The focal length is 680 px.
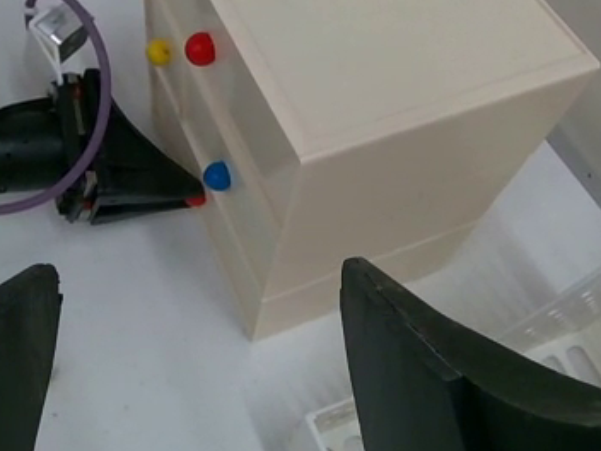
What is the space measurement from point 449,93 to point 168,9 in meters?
0.199

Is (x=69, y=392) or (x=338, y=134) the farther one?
(x=69, y=392)

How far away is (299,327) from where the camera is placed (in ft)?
1.693

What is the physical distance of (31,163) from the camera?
437 millimetres

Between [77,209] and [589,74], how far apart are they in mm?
326

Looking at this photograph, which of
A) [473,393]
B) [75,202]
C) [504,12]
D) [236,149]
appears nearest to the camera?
[473,393]

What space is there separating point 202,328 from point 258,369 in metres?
0.051

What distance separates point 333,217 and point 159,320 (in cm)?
19.8

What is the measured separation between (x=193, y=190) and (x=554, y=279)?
0.987 ft

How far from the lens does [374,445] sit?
0.402 ft

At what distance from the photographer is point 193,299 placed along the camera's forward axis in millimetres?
513

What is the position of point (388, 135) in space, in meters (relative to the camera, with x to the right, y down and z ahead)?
(0.039, -0.041, 0.311)

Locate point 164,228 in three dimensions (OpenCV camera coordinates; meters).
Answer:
(-0.110, 0.002, 0.537)

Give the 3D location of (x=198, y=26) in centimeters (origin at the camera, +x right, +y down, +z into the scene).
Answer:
(-5.8, -11.3, 37.6)

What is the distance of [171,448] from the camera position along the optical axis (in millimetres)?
459

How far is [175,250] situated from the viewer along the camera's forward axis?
53.0 centimetres

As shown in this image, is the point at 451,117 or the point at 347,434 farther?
the point at 347,434

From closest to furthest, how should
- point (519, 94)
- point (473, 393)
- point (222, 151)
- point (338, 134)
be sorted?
point (473, 393)
point (338, 134)
point (519, 94)
point (222, 151)

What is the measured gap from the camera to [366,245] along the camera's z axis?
1.397 ft

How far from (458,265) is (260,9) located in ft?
0.998

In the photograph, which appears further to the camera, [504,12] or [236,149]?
[236,149]

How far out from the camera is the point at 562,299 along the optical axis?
0.386 m

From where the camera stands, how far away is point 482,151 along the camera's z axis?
0.373 metres
